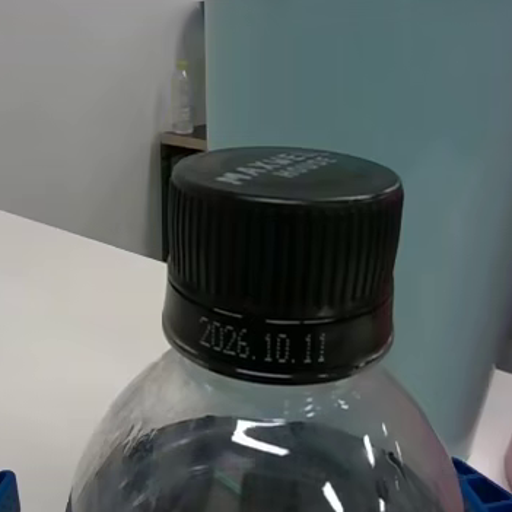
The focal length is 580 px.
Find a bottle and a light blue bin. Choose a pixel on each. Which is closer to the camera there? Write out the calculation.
Bottle: pixel (181, 113), depth ≈ 176.6 cm
Light blue bin: pixel (473, 83), depth ≈ 18.1 cm
Depths: 18.1 < 176.6
Closer to the camera: light blue bin
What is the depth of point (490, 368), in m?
0.263
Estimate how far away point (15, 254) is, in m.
0.536
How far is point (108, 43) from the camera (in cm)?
149.5
